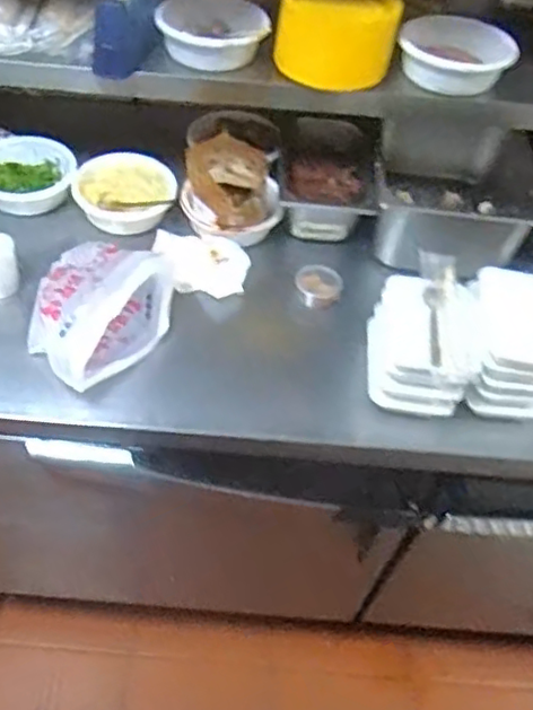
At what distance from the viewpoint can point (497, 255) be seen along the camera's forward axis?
116.2 centimetres

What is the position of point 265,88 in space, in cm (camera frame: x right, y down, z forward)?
(-0.5, -42.2, 114.9)

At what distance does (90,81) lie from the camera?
1093 millimetres

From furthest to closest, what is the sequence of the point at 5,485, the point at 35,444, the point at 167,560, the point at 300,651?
the point at 300,651, the point at 167,560, the point at 5,485, the point at 35,444

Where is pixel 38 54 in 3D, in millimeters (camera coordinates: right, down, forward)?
(-357, -468, 1094)

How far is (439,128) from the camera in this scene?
4.460 ft

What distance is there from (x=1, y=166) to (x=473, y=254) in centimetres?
81.3

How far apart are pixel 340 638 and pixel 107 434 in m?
0.862

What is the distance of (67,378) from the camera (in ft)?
2.941

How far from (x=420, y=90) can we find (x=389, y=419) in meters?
0.524

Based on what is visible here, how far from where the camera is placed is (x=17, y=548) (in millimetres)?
1195

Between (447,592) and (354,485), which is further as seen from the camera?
(447,592)

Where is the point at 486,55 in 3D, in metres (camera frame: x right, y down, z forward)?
(0.323, -0.446, 1.119)

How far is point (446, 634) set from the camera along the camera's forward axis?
1.565 meters

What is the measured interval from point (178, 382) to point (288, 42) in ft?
1.781

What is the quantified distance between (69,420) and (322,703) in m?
0.897

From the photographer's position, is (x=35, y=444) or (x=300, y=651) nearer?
(x=35, y=444)

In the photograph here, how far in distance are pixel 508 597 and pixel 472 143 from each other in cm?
92.1

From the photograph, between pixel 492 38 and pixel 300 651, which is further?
pixel 300 651

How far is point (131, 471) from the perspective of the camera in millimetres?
988

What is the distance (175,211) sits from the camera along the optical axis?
117.1cm

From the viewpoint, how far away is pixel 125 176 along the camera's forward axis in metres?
1.210

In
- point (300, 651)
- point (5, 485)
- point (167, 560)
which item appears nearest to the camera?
point (5, 485)
